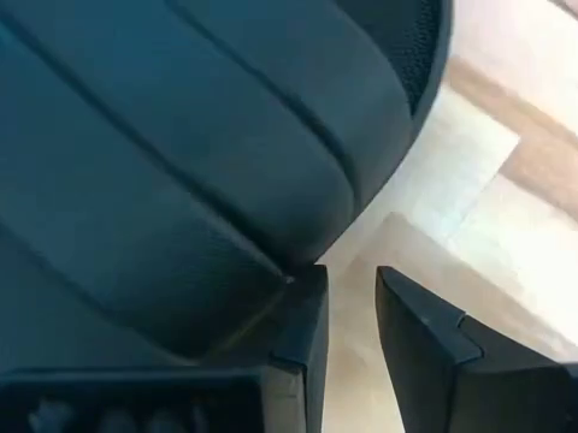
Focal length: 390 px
Between the spot at pixel (361, 202) and the spot at pixel (488, 195), the one closer to the camera is the spot at pixel (361, 202).
The spot at pixel (361, 202) lies at a distance from the spot at pixel (98, 156) of about 2.5 inches.
The spot at pixel (98, 156) appears at a camera distance of 3.5 inches.
From the spot at pixel (233, 202) to the spot at pixel (36, 164) it is 1.7 inches.
From where the picture was taken, the spot at pixel (15, 101) is about 3.6 inches away.
Measured in 3D, the distance from the spot at pixel (10, 191) to the spot at pixel (15, 101) is 0.8 inches.
